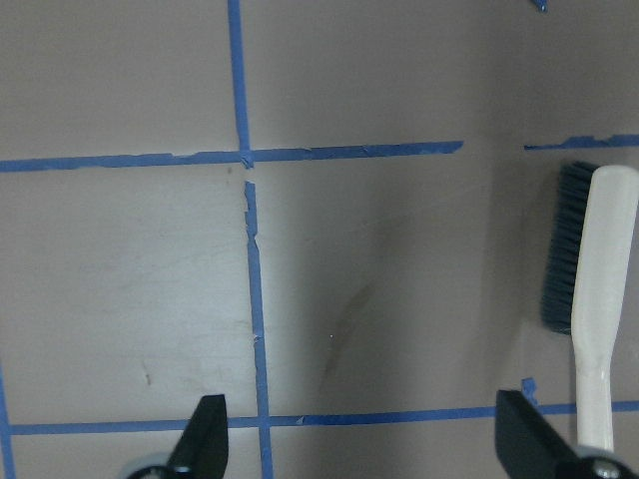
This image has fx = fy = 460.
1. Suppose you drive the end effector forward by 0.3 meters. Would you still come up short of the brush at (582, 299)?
Nope
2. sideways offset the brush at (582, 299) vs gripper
Right: 7.3 inches
